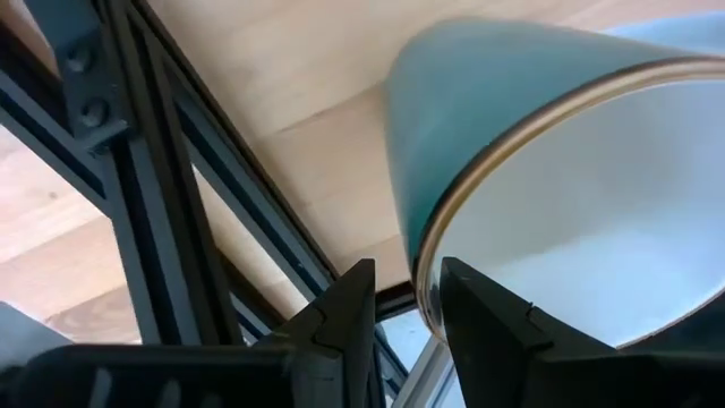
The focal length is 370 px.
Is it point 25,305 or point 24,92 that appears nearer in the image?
point 24,92

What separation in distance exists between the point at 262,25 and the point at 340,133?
0.061m

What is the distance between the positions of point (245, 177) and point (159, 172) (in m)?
0.066

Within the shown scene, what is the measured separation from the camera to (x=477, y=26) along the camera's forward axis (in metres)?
0.148

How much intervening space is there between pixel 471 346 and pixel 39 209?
235mm

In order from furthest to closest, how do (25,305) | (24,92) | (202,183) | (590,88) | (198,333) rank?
(25,305) → (202,183) → (24,92) → (198,333) → (590,88)

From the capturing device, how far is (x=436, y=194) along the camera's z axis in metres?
0.086

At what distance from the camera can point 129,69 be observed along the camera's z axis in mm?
120

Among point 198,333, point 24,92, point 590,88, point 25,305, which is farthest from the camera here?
point 25,305

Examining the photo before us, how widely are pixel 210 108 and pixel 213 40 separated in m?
0.030

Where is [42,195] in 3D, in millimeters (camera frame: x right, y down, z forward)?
(-172, -6, 193)

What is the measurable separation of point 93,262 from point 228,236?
86 millimetres

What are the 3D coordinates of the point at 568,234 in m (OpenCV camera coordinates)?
(0.071, 0.009, 0.127)

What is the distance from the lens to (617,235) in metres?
0.124

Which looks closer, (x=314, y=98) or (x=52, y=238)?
(x=314, y=98)

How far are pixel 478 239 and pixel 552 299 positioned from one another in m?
0.032

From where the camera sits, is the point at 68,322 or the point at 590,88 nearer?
the point at 590,88

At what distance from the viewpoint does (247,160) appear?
0.187 metres

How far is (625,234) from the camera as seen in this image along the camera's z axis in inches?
4.83

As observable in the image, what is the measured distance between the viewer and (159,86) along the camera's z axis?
0.131 metres

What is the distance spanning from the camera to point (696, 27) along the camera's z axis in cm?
17.8

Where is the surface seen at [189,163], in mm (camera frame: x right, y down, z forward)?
(-63, -16, 131)

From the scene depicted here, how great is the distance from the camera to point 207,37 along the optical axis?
0.520 feet
